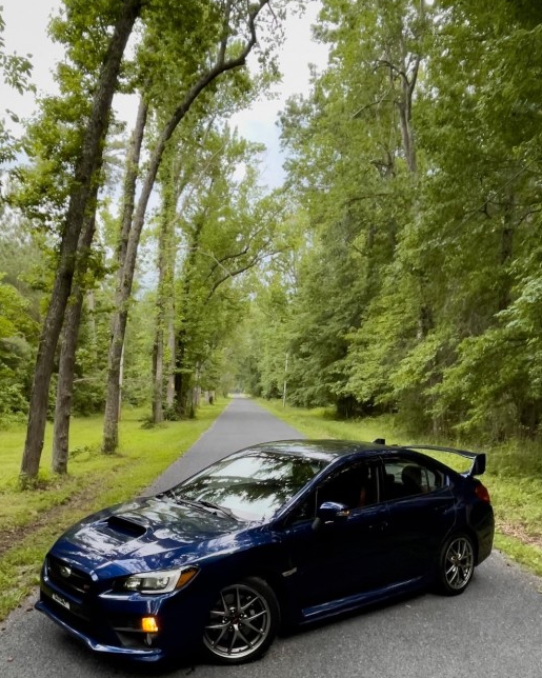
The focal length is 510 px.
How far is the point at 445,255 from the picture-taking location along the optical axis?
12692 millimetres

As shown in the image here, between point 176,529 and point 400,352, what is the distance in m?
17.3

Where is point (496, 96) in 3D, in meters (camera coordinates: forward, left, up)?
(8.95, -3.76, 3.99)

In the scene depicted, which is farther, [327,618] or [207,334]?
[207,334]

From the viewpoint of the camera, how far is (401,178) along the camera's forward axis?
63.3ft

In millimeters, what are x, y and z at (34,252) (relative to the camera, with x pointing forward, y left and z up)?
(35679, 15828, 5639)

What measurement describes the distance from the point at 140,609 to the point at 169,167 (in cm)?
2168

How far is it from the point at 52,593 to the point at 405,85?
2057 cm

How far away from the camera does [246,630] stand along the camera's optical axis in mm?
3541

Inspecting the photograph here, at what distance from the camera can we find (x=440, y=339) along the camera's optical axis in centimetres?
1488

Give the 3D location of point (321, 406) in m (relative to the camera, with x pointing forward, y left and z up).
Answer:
(33.46, -3.36, -4.57)

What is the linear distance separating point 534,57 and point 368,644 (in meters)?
8.23

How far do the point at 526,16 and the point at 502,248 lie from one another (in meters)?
4.77

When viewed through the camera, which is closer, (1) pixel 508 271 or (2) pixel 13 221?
(1) pixel 508 271

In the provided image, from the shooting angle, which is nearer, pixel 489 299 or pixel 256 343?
pixel 489 299

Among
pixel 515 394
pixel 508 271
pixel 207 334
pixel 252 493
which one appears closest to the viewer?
pixel 252 493

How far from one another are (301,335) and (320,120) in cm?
1178

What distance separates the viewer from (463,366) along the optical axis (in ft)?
33.4

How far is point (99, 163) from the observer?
1049 centimetres

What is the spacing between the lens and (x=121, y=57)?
1043cm

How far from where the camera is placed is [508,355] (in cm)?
968

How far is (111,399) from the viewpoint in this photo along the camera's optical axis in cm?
1573

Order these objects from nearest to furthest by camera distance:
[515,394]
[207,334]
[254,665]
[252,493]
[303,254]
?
[254,665] < [252,493] < [515,394] < [207,334] < [303,254]
